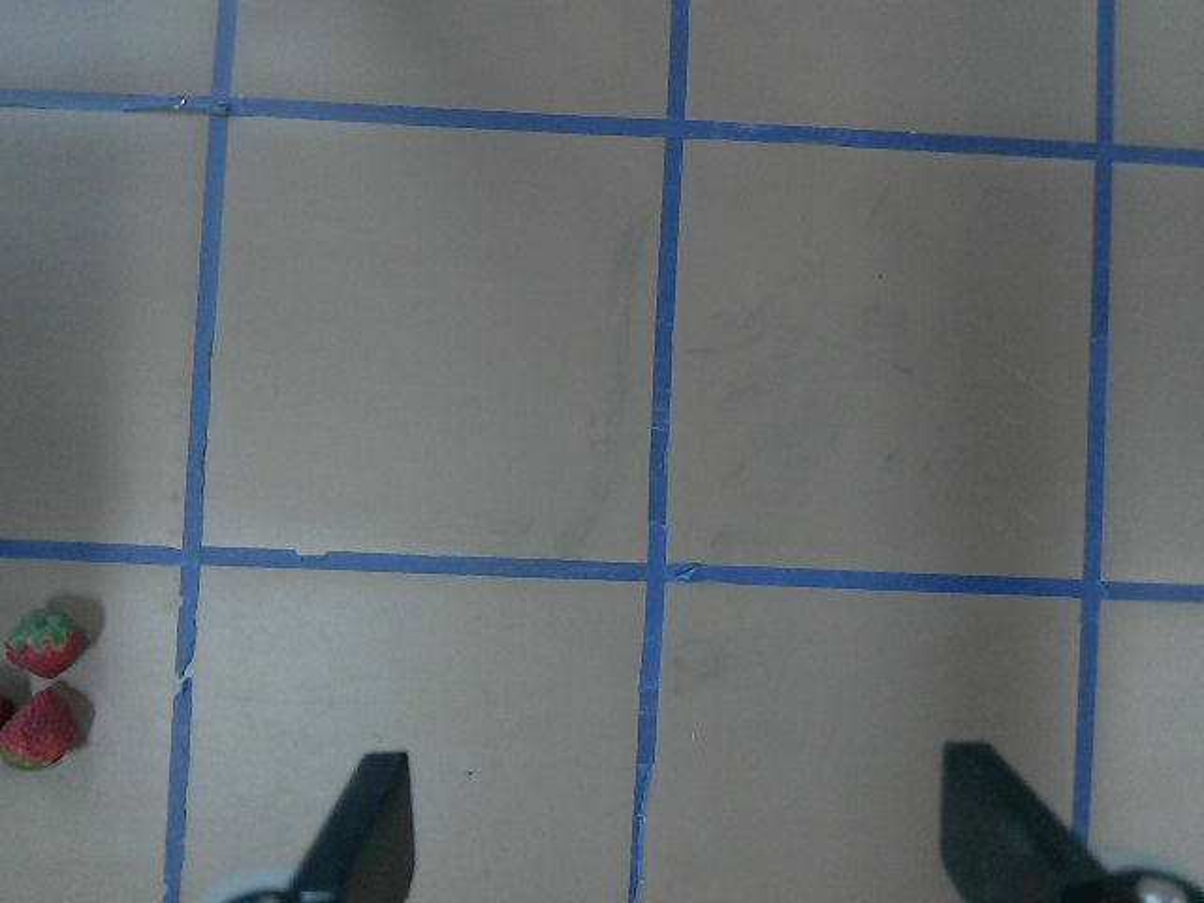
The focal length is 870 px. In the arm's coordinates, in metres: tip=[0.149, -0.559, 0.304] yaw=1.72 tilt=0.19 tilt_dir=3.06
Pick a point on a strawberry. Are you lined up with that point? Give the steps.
Strawberry: at (44, 644)
Where the gripper would land: (611, 608)
Gap right in the picture ≈ -0.279 m
Gap up in the picture ≈ -0.009 m
Picture right, in the arm's axes = (cos(yaw), sin(yaw)) = (cos(1.72), sin(1.72)) = (-0.149, 0.989)
Picture up, in the arm's axes = (-sin(yaw), cos(yaw)) = (-0.989, -0.149)
Move = gap right × picture right + gap up × picture up = -0.279 × (-0.149, 0.989) + (-0.009) × (-0.989, -0.149) = (0.050, -0.275) m
New position = tip + move = (0.149, -0.559) + (0.050, -0.275) = (0.199, -0.834) m
Length of the move = √(0.050² + (-0.275)²) = 0.280 m
Lined up (within 0.02 m)? 0.280 ≥ 0.02, so no
